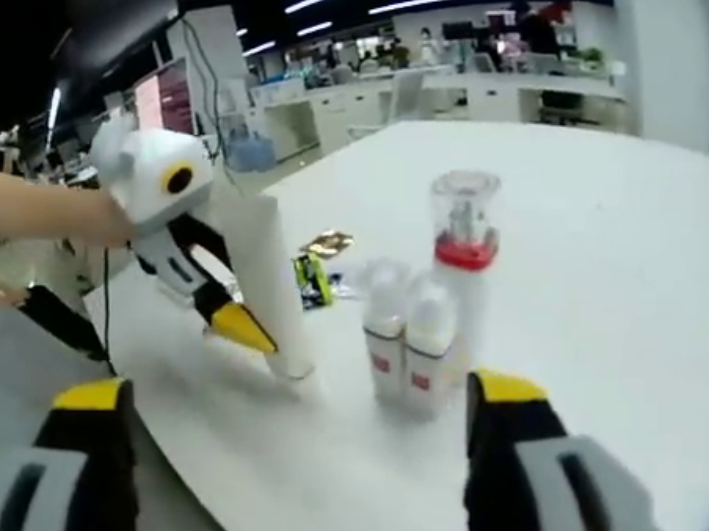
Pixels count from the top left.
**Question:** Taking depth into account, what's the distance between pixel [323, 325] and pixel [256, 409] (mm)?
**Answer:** 118 millimetres.

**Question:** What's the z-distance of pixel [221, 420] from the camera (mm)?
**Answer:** 253 millimetres.

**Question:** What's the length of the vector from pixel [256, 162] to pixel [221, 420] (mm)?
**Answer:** 3624 millimetres.

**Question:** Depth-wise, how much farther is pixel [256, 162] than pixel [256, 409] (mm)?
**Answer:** 3220 millimetres.

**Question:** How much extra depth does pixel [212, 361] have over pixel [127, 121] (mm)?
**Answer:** 144 millimetres.

